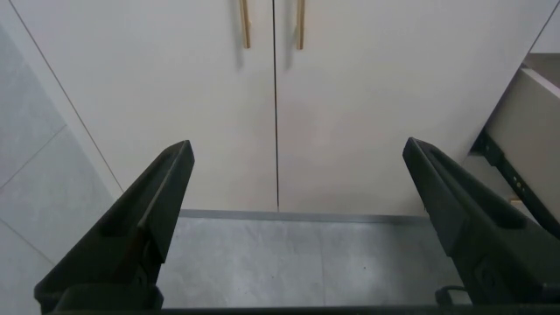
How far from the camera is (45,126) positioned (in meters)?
0.538

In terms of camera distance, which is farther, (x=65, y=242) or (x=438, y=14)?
(x=65, y=242)

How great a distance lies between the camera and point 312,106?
526 mm

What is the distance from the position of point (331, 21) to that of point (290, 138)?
0.234 metres

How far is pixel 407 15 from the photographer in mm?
411

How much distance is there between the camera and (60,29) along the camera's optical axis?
45.2 centimetres

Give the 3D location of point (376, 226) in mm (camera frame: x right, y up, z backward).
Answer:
(290, -189, -836)

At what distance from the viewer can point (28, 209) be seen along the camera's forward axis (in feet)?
1.674

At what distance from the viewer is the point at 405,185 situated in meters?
0.664

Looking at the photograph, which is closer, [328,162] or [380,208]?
[328,162]

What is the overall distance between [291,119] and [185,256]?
49.4 centimetres

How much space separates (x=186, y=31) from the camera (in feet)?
1.450

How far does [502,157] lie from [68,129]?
0.857m

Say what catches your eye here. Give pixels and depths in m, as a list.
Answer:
- cabinet doors (351, 96): 0.509 m

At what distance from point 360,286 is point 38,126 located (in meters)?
0.779

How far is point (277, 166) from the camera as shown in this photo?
2.095ft

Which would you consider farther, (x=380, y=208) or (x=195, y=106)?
(x=380, y=208)

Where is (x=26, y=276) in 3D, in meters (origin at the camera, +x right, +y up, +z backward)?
(-0.456, -0.206, -0.509)
